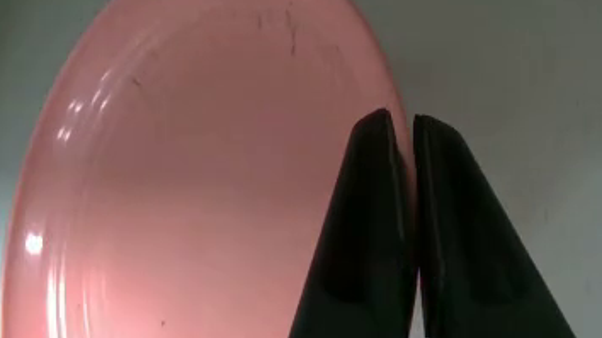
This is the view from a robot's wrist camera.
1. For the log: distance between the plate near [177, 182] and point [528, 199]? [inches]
5.8 inches
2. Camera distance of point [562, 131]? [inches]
9.8 inches
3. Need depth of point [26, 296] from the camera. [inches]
8.4 inches
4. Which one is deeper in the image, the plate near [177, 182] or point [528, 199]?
Point [528, 199]
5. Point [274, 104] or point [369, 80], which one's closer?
Point [369, 80]
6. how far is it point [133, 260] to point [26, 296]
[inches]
1.9 inches
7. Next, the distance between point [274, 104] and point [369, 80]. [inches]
1.5 inches
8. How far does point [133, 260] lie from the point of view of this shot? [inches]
7.8 inches
